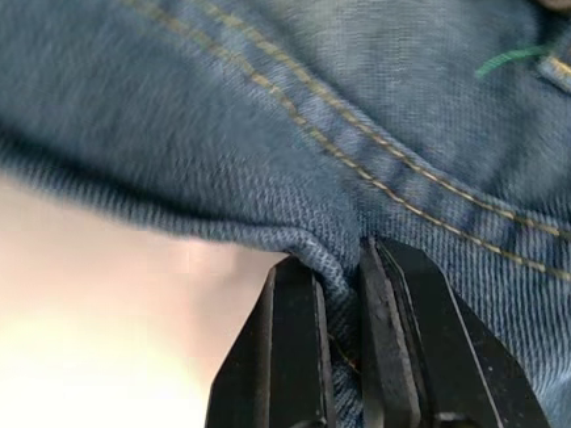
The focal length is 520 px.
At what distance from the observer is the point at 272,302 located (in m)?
0.07

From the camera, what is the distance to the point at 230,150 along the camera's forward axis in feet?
0.28

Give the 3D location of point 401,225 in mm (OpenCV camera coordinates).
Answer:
(22, 2, 100)

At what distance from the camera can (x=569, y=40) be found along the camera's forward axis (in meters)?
0.10

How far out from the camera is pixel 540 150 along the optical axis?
0.10 meters

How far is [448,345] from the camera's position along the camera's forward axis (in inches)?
2.52

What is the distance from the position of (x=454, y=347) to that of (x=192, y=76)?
61 millimetres

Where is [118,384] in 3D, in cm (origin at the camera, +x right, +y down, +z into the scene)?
(-3.6, 3.6, 11.3)

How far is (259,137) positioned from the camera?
8.9 cm

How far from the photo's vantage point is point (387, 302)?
0.242ft

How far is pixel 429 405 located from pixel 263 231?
0.04 meters

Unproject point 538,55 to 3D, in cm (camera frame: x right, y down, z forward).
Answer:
(5.4, -3.4, 10.7)

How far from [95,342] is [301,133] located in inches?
2.41

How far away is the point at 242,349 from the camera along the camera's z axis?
68mm

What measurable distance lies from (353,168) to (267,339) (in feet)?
0.14

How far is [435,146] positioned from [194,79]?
0.05 meters

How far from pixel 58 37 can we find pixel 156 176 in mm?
28

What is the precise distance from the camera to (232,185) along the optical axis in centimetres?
8.3
